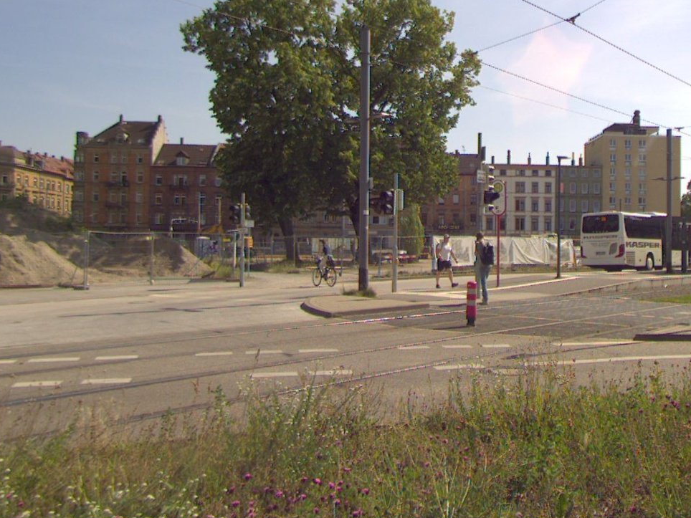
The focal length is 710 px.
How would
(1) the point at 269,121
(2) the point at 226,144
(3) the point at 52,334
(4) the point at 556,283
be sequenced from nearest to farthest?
(3) the point at 52,334 → (4) the point at 556,283 → (1) the point at 269,121 → (2) the point at 226,144

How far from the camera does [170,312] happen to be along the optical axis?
15.4 meters

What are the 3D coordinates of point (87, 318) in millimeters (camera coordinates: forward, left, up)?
(14454, 4875, -1082)

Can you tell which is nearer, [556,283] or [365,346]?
[365,346]

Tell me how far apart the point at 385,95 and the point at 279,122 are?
1274 cm

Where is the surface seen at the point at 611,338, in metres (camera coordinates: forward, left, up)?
(10.63, -4.16, -1.20)

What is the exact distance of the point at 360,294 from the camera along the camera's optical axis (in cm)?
1782

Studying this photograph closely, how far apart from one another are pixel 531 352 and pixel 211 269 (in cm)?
2670

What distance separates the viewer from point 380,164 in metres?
48.9

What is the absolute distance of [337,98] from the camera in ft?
163

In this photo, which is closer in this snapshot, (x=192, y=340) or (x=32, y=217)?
(x=192, y=340)

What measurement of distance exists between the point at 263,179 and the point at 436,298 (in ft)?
111

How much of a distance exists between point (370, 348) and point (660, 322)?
5.38 m

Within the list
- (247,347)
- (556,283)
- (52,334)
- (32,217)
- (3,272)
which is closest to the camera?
(247,347)

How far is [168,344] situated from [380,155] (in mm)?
39175

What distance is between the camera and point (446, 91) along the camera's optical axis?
187ft

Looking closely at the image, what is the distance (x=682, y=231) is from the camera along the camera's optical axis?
34.0m

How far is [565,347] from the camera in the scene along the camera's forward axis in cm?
980

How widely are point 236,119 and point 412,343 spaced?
43.9 metres

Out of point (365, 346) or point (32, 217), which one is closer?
point (365, 346)

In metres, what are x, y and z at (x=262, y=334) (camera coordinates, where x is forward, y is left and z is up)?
(11.48, 1.27, -1.14)

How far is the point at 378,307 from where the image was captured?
16.1 meters

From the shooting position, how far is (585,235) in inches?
1431
